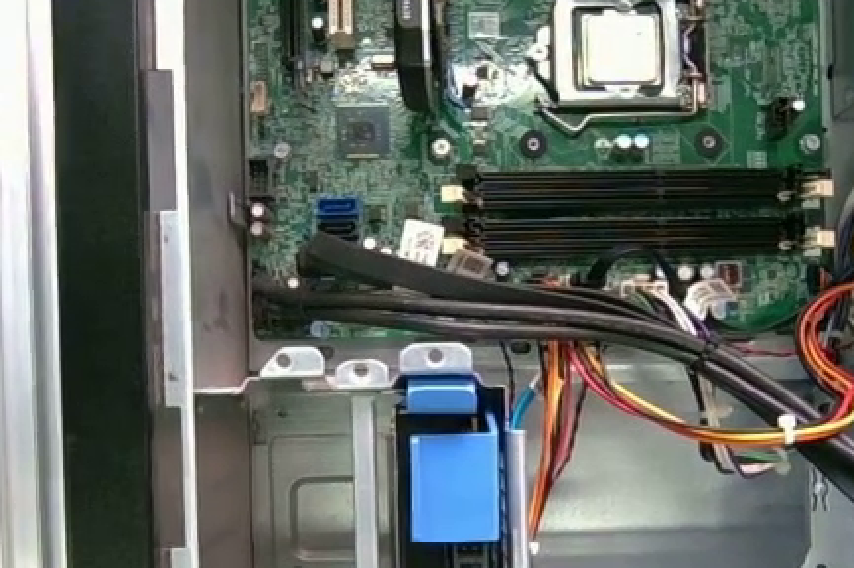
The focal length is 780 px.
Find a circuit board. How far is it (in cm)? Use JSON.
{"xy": [332, 133], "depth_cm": 32.6}
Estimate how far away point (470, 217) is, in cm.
31.5
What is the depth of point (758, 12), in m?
0.330
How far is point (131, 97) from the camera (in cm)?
16.9
